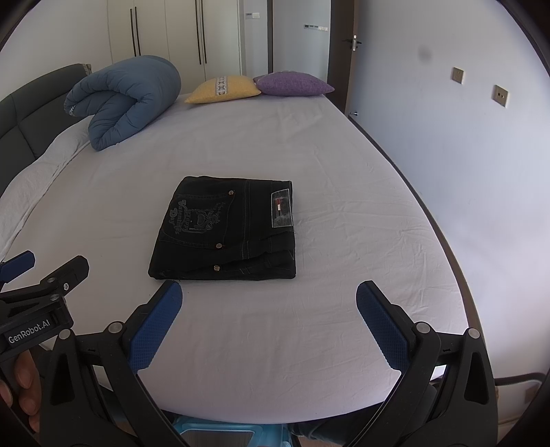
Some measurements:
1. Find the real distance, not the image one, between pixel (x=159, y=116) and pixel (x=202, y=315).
110.5 cm.
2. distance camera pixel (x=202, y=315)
28.1 cm.
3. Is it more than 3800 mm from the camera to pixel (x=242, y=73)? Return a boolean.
False
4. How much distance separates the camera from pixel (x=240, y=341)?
25.7 cm.
